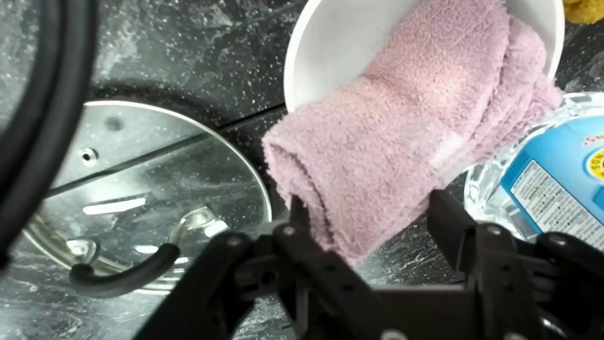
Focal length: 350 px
[request] What's the depth to the white bowl located at (330, 52), in millimetres? Use a full sentence.
[reply] The camera sees the white bowl located at (330, 52) at a depth of 172 millimeters.
[request] Relative to the camera, is the spot at (531, 51) farther off than the black handle located at (126, 279)? True or false?
[reply] False.
[request] How much deeper does the spot at (57, 321) sit in the image than the blue label located at (542, 179), in millimetres? Use a full sentence.
[reply] The depth of the spot at (57, 321) minus the depth of the blue label located at (542, 179) comes out to 141 millimeters.
[request] What's the camera depth reading for the folded pink cloth located at (377, 137), in millimetres? Use a full sentence.
[reply] From the viewpoint of this photo, the folded pink cloth located at (377, 137) is 161 millimeters away.
